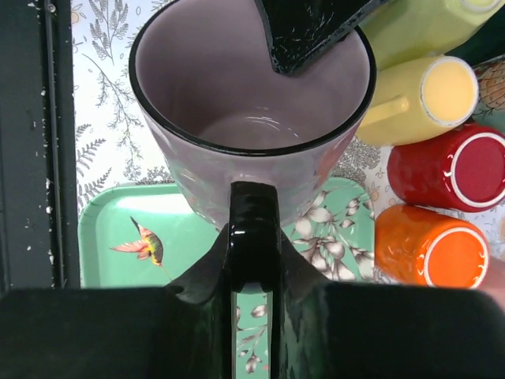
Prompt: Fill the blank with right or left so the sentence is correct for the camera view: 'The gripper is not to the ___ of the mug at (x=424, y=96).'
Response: right

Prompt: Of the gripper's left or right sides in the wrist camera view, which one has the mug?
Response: right

